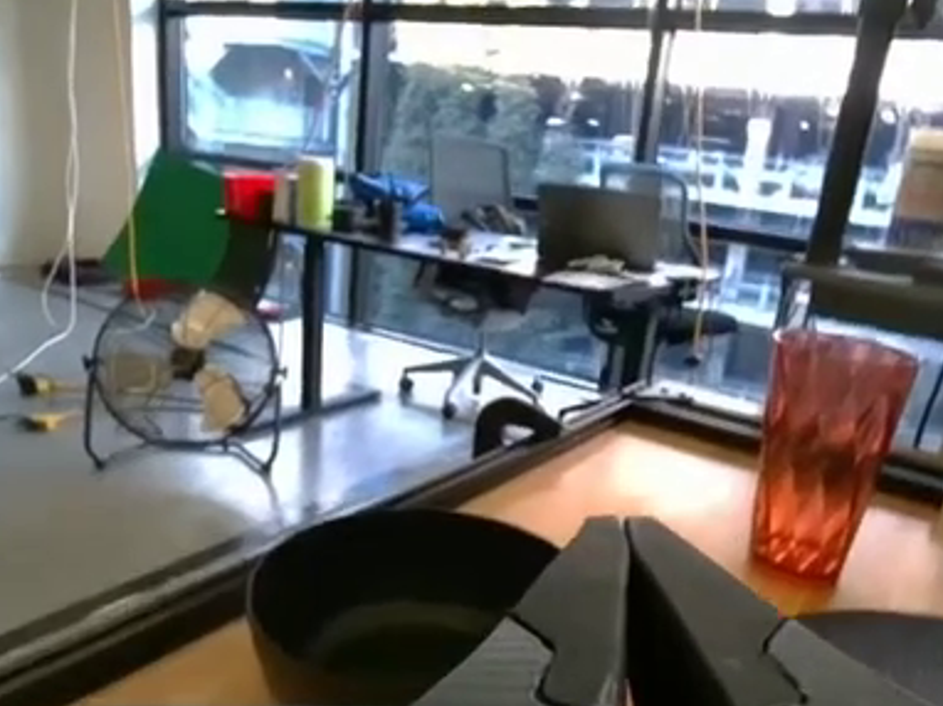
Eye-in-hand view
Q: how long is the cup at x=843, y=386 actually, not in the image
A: 164 mm
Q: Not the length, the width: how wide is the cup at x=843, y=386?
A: 74 mm
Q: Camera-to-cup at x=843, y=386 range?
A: 502 mm
